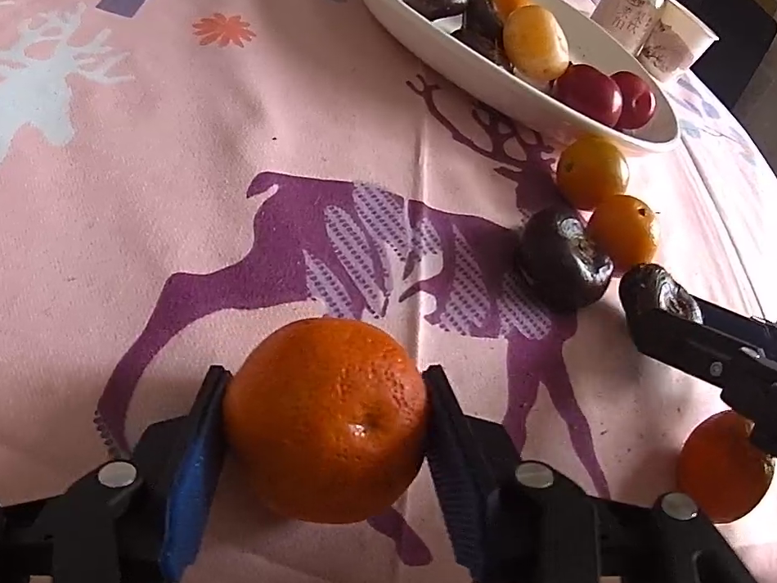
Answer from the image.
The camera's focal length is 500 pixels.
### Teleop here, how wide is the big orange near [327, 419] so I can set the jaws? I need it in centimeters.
4.2 cm.

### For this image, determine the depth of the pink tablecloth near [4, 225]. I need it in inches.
5.3 in.

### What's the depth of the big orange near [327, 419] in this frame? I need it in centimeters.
9.2 cm.

